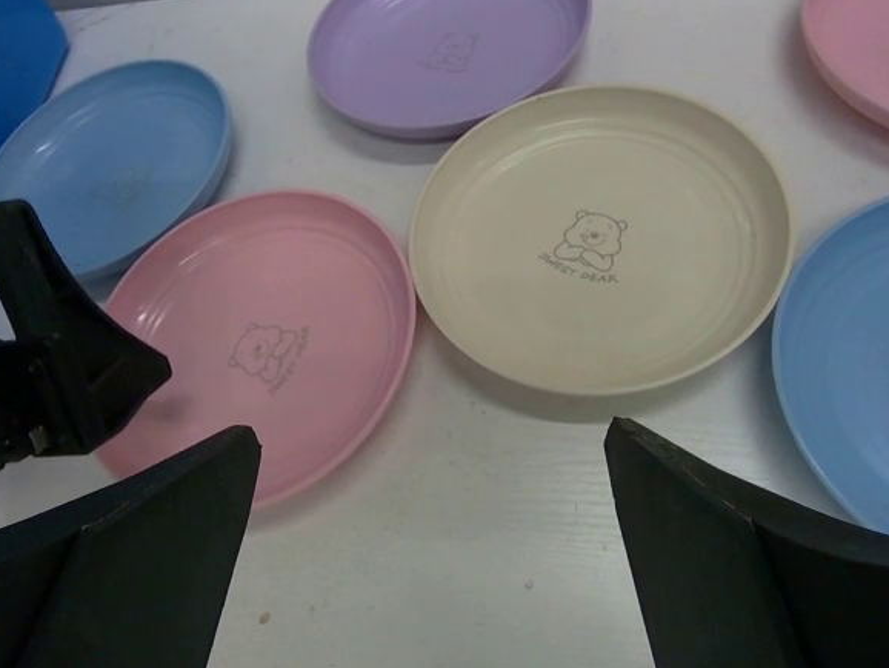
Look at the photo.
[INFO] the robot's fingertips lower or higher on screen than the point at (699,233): lower
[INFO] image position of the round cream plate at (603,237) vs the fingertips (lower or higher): higher
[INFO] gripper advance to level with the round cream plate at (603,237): 19.1 centimetres
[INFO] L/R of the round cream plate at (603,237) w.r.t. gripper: right
